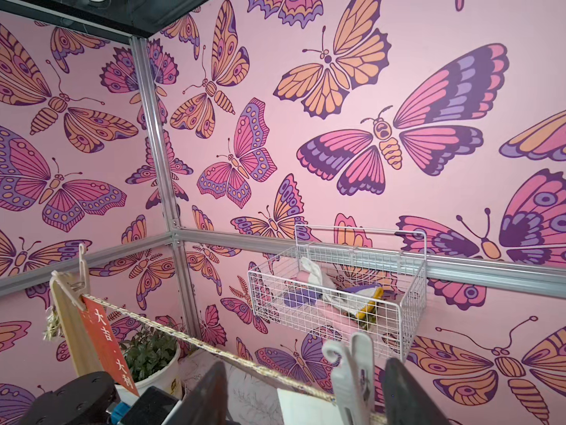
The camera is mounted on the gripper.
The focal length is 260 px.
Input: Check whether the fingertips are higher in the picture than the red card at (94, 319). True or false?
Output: false
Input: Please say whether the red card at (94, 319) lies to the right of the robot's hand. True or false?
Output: false
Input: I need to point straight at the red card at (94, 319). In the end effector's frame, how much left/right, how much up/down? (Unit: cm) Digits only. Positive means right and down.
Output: (-26.7, 15.5)
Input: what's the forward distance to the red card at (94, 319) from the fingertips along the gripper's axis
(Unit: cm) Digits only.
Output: 17.9
